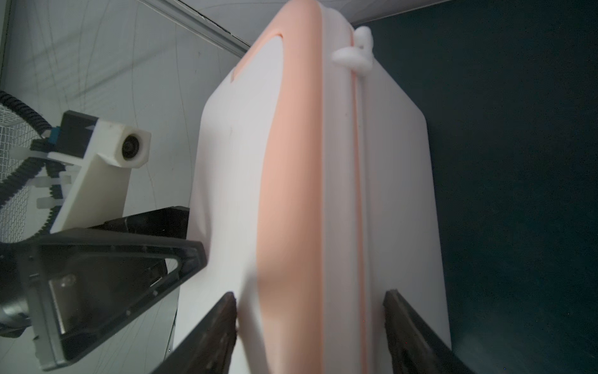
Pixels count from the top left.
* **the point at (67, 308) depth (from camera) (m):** 0.112
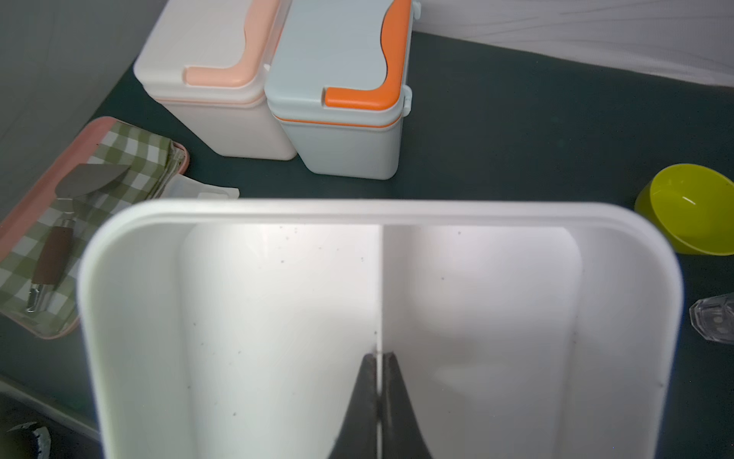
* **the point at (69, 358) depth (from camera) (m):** 0.354
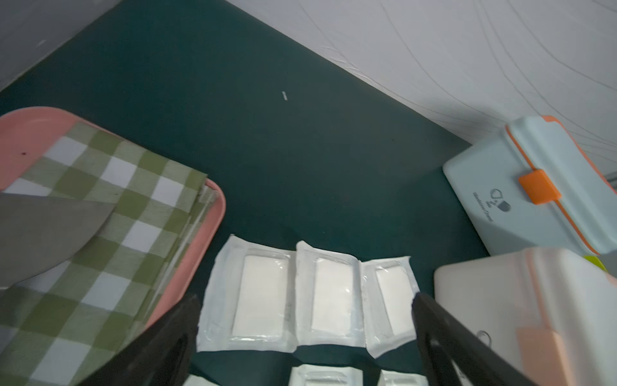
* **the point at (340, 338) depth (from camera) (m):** 0.248
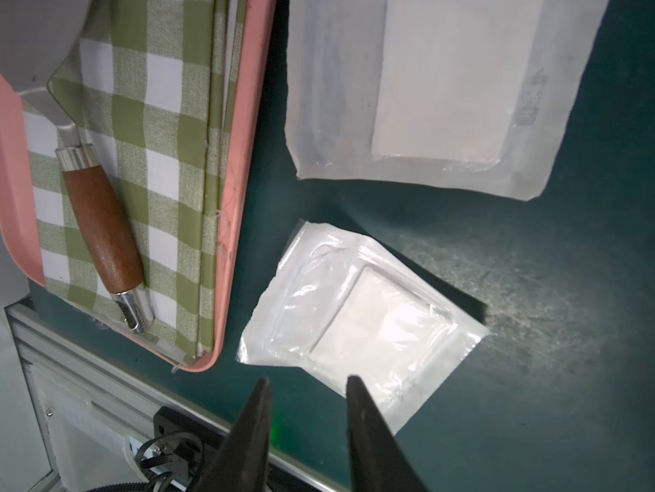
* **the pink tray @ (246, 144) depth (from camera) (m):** 0.140
